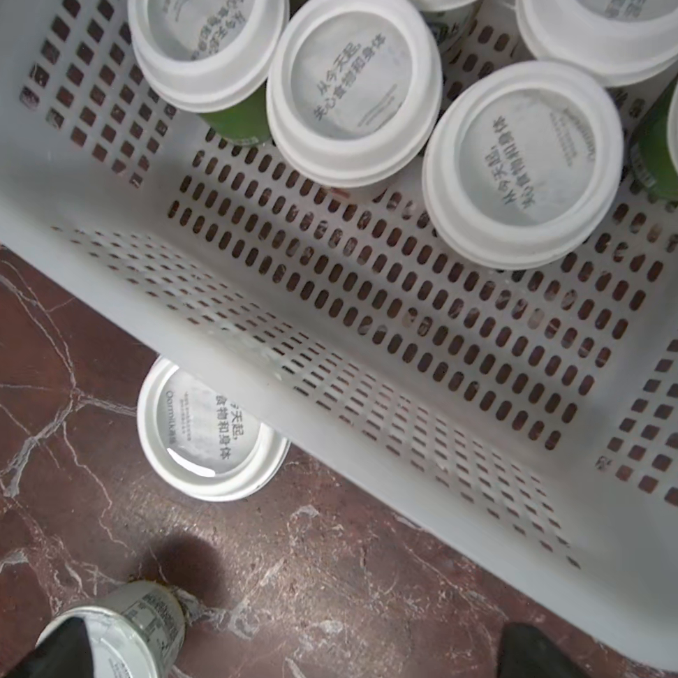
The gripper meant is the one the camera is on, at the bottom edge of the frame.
How far left or right should I steer the arm to line up with the white perforated plastic basket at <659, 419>?
Answer: Right by 16.6 cm.
In the image from the wrist camera, what shift lines the gripper up on the yogurt jar at <524, 158>?
Answer: Right by 9.1 cm, then up by 7.8 cm.
How far ahead, along the approach direction, is the yogurt jar at <524, 158> from the gripper fingers?
Answer: 14.3 cm.
What is the forward (approach-axis) distance from the jaw tips to the white perforated plastic basket?
Answer: 12.3 cm.
